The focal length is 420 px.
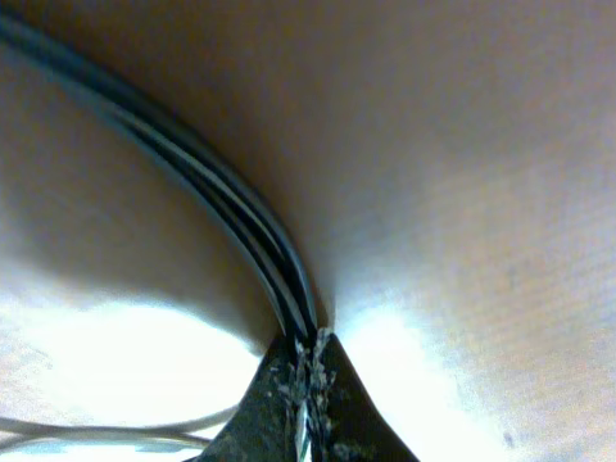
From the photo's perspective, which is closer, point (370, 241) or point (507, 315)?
point (370, 241)

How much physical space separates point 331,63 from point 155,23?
1.04 inches

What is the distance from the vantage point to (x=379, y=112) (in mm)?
71

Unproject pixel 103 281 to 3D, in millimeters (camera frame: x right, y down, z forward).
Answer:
(-39, 10, 79)

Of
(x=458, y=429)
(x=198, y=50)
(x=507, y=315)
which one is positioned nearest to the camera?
(x=198, y=50)

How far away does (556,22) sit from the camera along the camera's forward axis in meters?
0.07

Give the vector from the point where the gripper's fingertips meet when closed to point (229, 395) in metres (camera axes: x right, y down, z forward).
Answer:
(-0.017, 0.007, 0.009)

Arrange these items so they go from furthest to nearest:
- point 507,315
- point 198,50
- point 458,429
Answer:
1. point 458,429
2. point 507,315
3. point 198,50

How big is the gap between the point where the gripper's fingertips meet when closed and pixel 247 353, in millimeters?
13

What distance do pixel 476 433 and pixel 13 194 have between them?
145mm

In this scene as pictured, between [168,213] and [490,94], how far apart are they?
6.1cm

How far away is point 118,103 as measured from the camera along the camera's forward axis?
0.06 metres

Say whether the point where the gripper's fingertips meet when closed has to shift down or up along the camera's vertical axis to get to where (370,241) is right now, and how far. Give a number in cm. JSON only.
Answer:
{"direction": "up", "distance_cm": 3.2}

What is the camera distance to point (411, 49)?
0.07 metres

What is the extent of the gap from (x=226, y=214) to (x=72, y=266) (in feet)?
0.10

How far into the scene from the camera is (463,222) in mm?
88

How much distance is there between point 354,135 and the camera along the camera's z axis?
7.3cm

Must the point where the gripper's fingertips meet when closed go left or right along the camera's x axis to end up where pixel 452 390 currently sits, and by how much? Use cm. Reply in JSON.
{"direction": "right", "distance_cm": 4.5}

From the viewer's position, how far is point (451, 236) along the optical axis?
0.293 feet

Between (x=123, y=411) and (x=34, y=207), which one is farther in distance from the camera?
(x=123, y=411)

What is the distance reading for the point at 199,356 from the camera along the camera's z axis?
94mm

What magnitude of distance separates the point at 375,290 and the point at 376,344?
0.059ft

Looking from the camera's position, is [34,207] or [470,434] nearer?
[34,207]

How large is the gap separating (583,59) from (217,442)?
0.09 m

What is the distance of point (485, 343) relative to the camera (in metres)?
0.11

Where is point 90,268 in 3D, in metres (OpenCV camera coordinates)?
(-0.041, 0.007, 0.077)

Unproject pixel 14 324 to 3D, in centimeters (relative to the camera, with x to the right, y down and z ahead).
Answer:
(-5.8, 1.8, 8.0)
